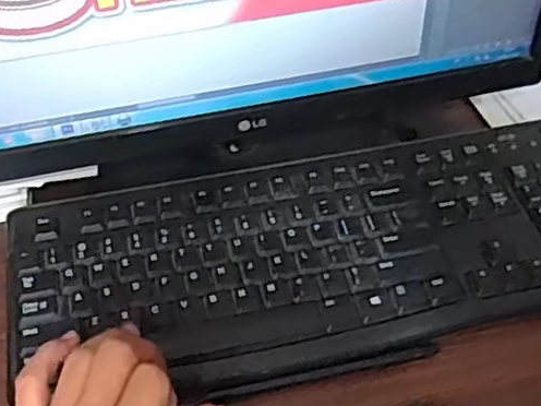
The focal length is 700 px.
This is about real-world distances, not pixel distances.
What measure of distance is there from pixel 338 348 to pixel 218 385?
0.254ft

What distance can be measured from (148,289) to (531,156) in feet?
0.99

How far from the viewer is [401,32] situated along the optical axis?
0.47 m

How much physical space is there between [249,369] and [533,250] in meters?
0.21

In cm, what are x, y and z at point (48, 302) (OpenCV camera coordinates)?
(-14.5, 6.4, 45.0)

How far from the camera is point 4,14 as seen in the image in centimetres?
38.2

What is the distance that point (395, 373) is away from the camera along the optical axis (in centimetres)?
44.6

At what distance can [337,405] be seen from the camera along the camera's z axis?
1.420ft

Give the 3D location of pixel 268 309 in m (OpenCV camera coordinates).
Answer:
(-0.003, 0.067, 0.460)

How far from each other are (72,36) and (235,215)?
0.17 metres

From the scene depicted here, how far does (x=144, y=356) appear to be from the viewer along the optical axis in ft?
1.24

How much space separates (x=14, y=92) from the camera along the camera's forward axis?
420 mm

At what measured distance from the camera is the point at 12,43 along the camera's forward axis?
39.7 cm

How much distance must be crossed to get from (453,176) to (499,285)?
3.53 inches

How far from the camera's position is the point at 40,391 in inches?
14.26

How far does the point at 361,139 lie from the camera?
0.59 m

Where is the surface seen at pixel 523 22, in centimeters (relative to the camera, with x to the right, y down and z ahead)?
(17.1, -12.5, 48.9)
